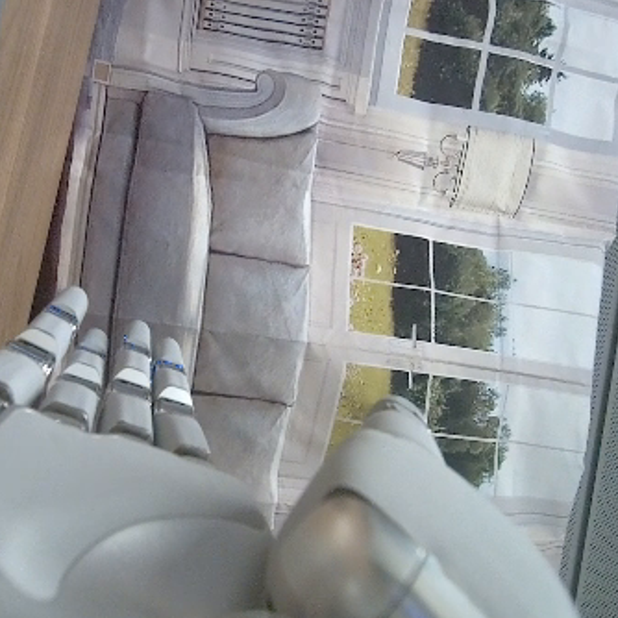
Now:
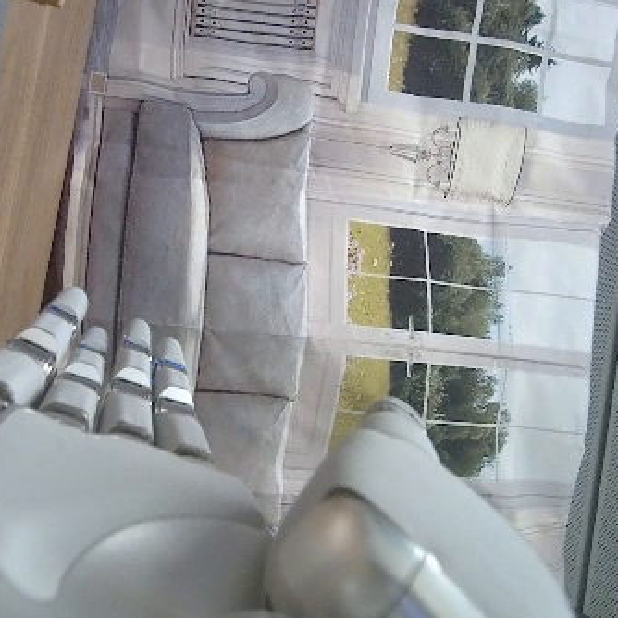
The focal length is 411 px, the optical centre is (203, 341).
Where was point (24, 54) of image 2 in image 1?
[26, 30]
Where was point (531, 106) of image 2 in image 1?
[540, 118]
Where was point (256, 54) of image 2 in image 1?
[264, 51]
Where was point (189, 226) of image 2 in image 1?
[190, 223]
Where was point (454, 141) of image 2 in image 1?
[461, 150]
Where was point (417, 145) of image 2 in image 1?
[424, 152]
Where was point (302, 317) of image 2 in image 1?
[303, 321]
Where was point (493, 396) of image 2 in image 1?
[494, 411]
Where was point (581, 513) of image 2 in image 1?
[571, 532]
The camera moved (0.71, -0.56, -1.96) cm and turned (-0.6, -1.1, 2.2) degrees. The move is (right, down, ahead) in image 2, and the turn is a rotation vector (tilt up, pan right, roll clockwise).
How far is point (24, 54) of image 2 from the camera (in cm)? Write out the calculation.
Match in image 1: (26, 30)
Lens distortion: small, but non-square pixels can throw off triangulation
Estimated depth ~ 39.3 cm
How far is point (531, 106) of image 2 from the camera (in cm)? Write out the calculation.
Match in image 1: (540, 118)
Lens distortion: small, but non-square pixels can throw off triangulation
Estimated depth ~ 63.0 cm
